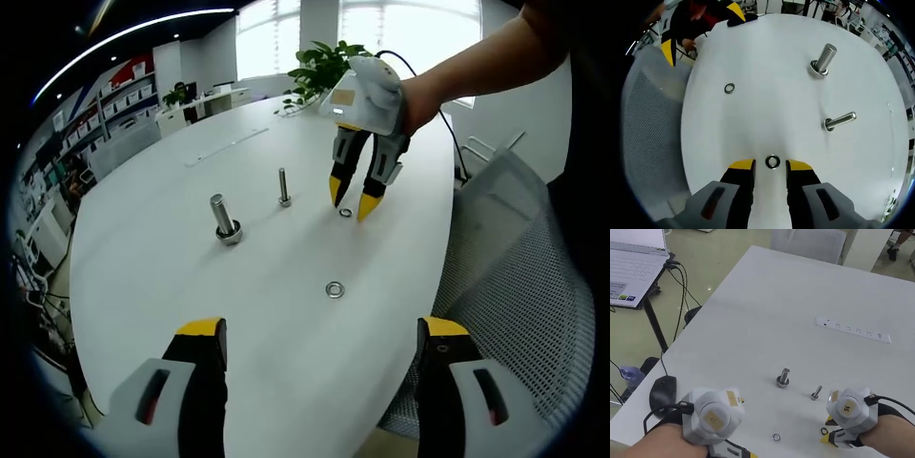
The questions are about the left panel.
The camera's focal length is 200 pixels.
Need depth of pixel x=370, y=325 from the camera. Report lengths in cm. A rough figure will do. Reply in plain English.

The camera is 18 centimeters from pixel x=370, y=325.

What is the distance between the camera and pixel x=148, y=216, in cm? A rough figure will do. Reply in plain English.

Its depth is about 30 centimeters.

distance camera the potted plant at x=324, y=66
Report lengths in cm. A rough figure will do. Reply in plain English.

Estimated at 67 centimeters.

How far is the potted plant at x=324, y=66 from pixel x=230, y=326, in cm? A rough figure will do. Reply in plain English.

About 97 centimeters, straight-line.

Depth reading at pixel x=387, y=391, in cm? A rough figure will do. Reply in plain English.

The camera is 13 centimeters from pixel x=387, y=391.

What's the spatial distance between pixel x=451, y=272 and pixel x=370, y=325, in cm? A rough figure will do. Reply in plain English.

I get 15 centimeters.

